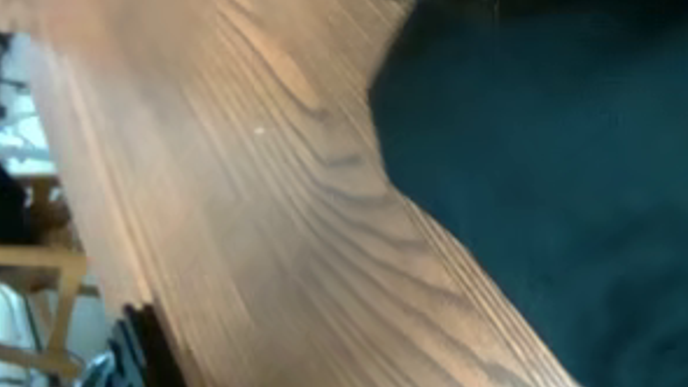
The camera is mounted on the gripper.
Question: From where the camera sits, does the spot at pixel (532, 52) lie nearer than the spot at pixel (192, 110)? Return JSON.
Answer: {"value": true}

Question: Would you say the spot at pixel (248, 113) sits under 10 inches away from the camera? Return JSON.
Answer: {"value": false}

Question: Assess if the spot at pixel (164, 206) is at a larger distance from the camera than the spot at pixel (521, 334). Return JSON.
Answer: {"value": true}

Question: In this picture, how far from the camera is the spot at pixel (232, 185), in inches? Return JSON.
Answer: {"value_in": 17.8}

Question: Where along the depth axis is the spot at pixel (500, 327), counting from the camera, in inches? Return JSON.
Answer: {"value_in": 11.3}

